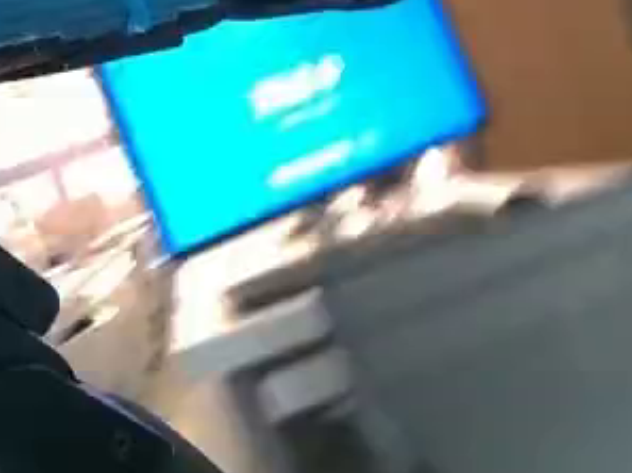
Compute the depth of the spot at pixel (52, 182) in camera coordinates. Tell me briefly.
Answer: It's about 3.29 m away.
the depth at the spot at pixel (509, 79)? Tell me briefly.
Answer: I'd say 3.55 m.
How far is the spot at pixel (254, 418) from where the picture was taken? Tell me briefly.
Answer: Approximately 1.30 m.
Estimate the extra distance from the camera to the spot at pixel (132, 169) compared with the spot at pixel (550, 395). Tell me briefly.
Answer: That's about 0.17 m.
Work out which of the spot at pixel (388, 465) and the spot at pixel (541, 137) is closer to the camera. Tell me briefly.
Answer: The spot at pixel (388, 465) is closer to the camera.
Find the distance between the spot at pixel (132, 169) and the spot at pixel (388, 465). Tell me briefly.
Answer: About 0.53 m, straight-line.
